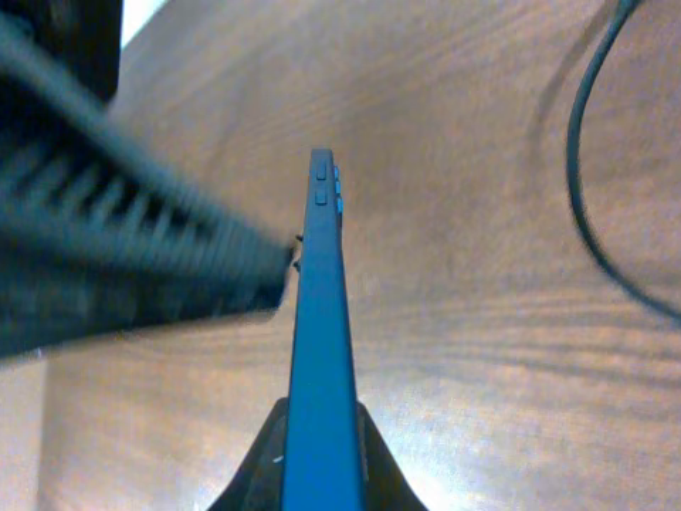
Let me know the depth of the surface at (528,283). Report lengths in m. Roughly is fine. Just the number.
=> 0.22
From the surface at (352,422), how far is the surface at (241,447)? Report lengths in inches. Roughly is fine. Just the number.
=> 13
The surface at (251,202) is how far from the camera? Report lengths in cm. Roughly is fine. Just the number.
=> 38
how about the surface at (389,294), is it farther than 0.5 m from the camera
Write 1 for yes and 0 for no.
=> 0
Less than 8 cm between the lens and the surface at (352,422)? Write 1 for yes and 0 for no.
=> 1
